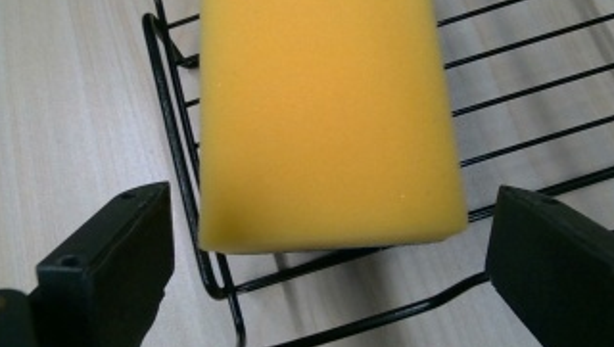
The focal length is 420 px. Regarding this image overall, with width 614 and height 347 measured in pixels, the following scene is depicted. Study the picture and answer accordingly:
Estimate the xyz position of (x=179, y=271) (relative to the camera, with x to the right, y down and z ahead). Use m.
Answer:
(-0.054, 0.041, 0.173)

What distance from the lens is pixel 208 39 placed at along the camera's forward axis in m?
0.12

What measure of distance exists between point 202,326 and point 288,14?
124mm

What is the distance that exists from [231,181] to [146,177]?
9.3 centimetres

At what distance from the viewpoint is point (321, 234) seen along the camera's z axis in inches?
4.09

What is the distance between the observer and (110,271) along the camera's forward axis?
0.07m

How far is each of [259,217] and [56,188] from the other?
0.429 ft

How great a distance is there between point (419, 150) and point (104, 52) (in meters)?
0.17

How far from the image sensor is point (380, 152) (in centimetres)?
10.7

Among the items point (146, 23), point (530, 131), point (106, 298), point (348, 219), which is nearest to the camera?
point (106, 298)

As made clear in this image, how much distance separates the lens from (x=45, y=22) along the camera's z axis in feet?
0.68

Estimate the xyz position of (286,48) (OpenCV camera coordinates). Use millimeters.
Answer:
(-6, -34, 114)

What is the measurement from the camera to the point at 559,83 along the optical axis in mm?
181

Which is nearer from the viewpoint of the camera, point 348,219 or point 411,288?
point 348,219

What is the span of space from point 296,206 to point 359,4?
2.32 inches

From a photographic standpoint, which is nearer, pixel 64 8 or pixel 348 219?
pixel 348 219

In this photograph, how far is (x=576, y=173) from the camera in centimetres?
17.4

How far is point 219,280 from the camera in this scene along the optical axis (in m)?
0.17

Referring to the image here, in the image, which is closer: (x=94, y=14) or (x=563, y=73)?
(x=563, y=73)

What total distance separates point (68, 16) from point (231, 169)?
16.3cm

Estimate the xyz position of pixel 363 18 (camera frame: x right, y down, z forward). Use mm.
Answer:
(15, -43, 116)

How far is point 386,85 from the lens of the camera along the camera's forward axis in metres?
0.11

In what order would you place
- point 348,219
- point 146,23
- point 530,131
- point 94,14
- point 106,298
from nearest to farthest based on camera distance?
1. point 106,298
2. point 348,219
3. point 146,23
4. point 530,131
5. point 94,14
